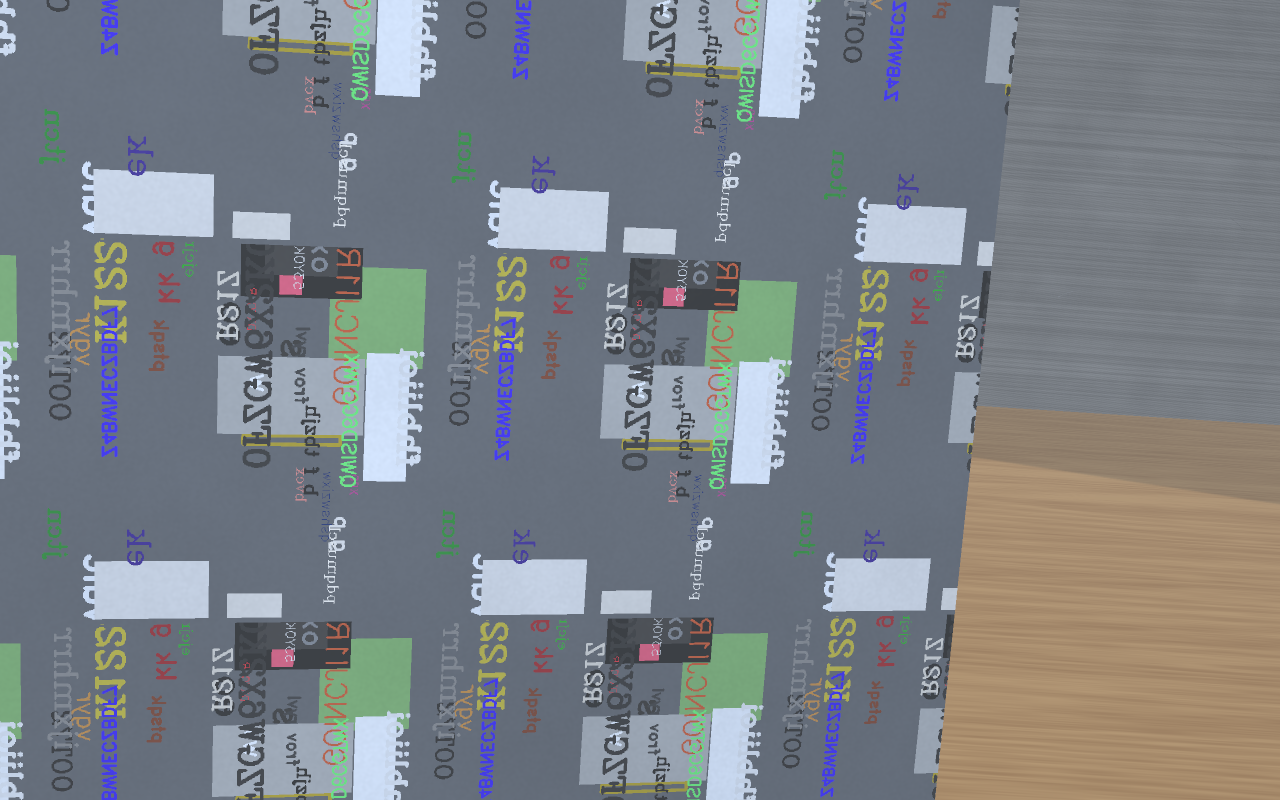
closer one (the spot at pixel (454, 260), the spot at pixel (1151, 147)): spot at pixel (454, 260)
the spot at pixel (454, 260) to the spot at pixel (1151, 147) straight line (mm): 788
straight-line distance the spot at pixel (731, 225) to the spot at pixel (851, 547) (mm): 59
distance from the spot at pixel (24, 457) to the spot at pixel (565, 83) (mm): 98
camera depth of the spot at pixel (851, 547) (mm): 287
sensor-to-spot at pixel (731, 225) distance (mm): 271
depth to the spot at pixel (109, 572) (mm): 261
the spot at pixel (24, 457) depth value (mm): 255
